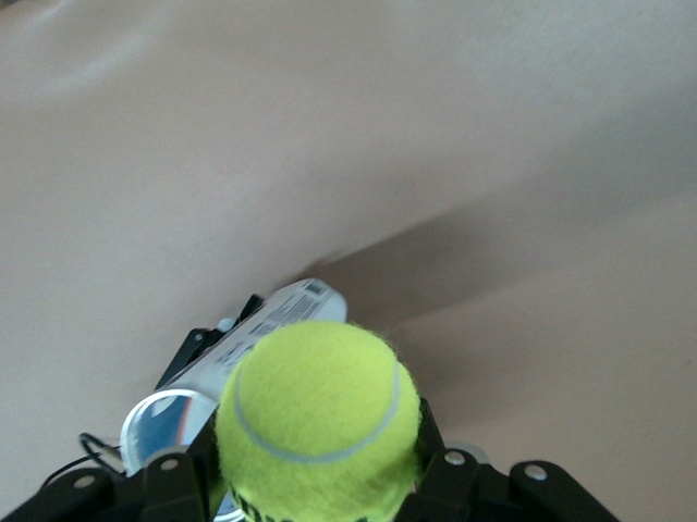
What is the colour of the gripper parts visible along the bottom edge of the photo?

Black

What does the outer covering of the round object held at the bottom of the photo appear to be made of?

It appears to be made of fuzzy felt.

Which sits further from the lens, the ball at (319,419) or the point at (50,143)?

The point at (50,143).

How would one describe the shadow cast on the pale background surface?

Dark and soft-edged

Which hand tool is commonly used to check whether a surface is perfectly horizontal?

A spirit level

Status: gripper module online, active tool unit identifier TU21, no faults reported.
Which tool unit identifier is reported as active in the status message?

The active tool unit identifier is TU21.

